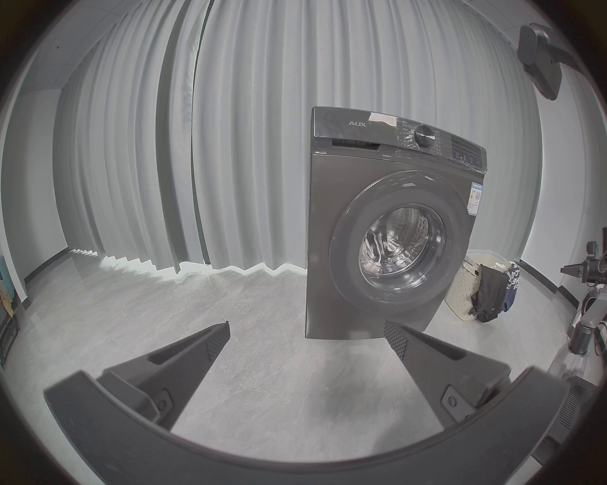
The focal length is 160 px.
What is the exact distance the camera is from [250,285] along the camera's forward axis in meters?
1.01

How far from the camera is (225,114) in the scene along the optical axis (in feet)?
2.43

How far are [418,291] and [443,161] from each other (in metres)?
0.42

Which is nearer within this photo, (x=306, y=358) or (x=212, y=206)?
(x=306, y=358)

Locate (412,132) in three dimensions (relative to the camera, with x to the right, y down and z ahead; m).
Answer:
(0.283, -0.282, 0.325)

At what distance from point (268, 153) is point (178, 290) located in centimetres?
103.3

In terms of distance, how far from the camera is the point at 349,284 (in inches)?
18.97

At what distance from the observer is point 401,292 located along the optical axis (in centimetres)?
49.5

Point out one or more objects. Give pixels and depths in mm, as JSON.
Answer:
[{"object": "curtains", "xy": [254, 126], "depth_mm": 796}]

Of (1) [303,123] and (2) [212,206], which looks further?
(2) [212,206]

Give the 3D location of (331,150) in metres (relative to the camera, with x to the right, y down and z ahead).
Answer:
(0.069, -0.221, 0.365)

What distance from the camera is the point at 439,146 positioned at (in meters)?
0.33

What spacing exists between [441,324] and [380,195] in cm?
84.8

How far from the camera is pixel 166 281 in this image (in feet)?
3.13

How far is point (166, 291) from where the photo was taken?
87.1 cm

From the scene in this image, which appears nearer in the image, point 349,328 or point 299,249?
point 349,328

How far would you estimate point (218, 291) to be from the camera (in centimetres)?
93.1

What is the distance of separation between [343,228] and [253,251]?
2.816ft
